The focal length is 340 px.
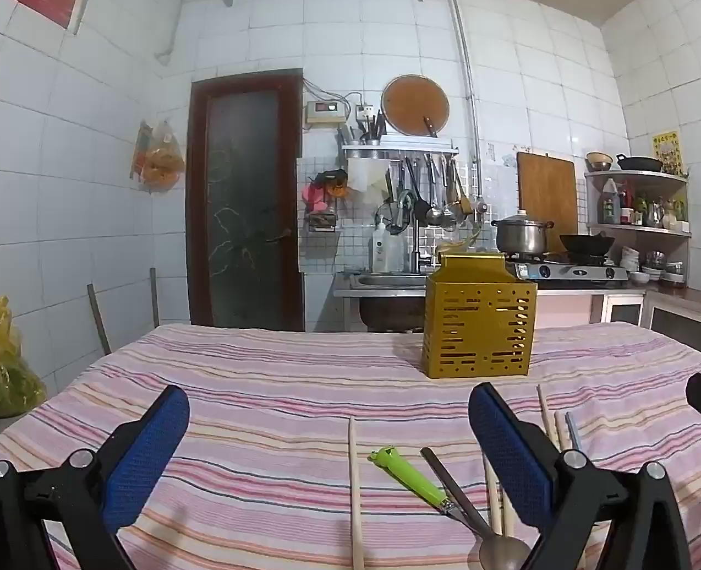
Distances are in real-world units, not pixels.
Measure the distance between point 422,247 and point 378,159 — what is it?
492 mm

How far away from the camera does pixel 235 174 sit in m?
1.708

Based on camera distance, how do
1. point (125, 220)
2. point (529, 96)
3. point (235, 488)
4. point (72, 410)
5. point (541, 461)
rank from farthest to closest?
point (529, 96) > point (125, 220) > point (72, 410) > point (235, 488) > point (541, 461)

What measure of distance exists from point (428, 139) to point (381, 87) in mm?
392

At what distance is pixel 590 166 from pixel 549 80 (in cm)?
61.2

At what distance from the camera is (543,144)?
66.20 inches

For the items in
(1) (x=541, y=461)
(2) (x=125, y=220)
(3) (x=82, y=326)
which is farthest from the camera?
(2) (x=125, y=220)

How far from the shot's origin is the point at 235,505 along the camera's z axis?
0.196 meters

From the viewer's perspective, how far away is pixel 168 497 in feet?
0.620

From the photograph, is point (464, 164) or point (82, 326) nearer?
point (82, 326)

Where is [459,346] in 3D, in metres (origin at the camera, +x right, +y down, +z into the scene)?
(0.147, 0.081, 0.433)

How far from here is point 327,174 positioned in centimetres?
160.5

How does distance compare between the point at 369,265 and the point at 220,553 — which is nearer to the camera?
the point at 220,553

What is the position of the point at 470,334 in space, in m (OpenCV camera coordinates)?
(0.161, 0.064, 0.430)

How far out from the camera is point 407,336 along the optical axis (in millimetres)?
616

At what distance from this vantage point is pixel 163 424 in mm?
79

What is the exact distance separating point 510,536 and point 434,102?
190.7 centimetres

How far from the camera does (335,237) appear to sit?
1730 millimetres

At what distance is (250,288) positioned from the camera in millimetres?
1797

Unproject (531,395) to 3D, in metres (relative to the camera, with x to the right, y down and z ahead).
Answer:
(0.224, 0.133, 0.358)

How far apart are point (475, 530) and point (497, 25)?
2.481 m

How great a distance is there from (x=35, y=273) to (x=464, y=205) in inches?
76.69
